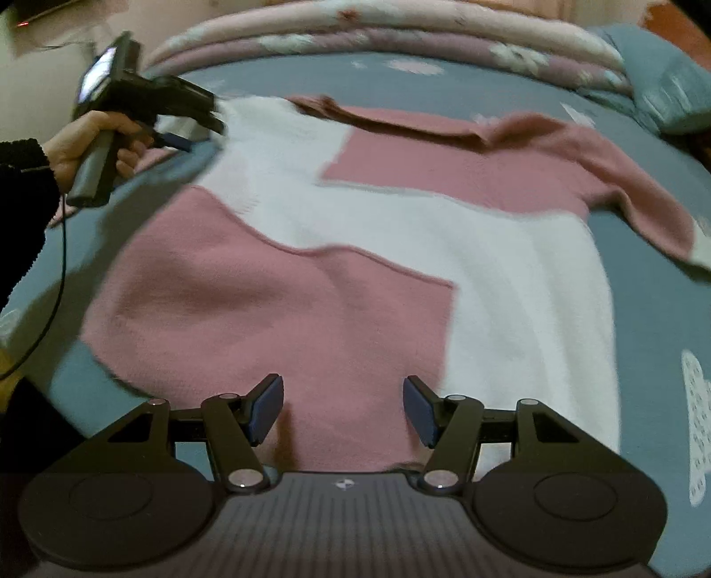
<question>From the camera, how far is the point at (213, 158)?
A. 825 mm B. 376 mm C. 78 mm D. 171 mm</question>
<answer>B</answer>
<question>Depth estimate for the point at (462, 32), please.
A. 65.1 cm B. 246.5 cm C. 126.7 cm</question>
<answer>A</answer>
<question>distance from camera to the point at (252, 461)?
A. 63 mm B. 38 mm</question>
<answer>A</answer>
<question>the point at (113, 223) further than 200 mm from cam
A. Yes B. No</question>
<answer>A</answer>
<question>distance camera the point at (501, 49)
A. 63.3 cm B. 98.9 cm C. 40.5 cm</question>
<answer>A</answer>
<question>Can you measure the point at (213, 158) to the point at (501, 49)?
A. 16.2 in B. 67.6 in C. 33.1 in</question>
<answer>C</answer>
